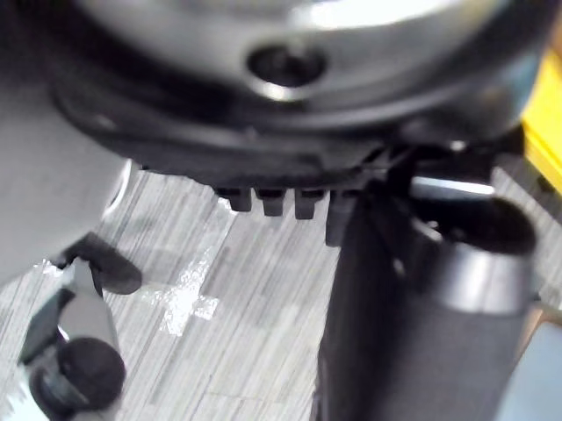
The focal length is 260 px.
the point at (61, 293)–the point at (528, 308) distance (inches): 18
the point at (169, 160)–the point at (293, 173) distance (inches): 1
the point at (462, 291)–the point at (198, 190) distance (inches): 22
the point at (198, 190) depth from viewpoint (inches): 22
closer to viewer the point at (462, 291) vs the point at (330, 344): point at (462, 291)
sensor-to-point at (61, 293) distance (inches): 14
